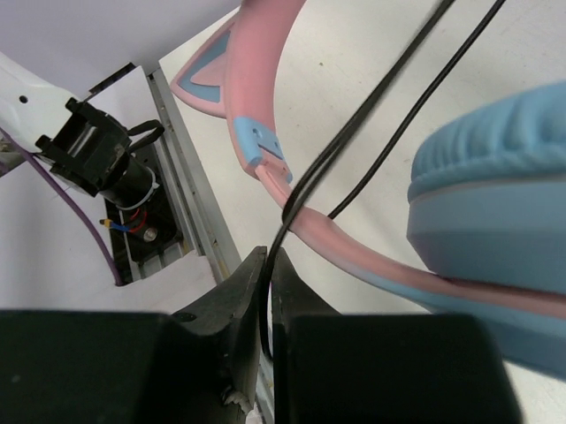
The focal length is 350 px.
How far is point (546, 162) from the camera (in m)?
0.064
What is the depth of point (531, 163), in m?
0.066
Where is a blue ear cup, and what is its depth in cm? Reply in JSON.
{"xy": [488, 187], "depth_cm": 7.2}
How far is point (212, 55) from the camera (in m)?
0.160
